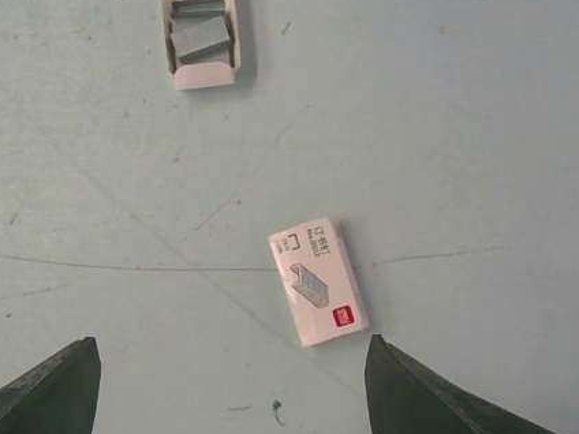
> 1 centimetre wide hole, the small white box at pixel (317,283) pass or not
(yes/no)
no
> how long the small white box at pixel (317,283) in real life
5 centimetres
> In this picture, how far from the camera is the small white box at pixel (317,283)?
27 centimetres
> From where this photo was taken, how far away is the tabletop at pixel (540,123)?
28 centimetres
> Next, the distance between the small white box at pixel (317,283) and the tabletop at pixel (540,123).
14 centimetres
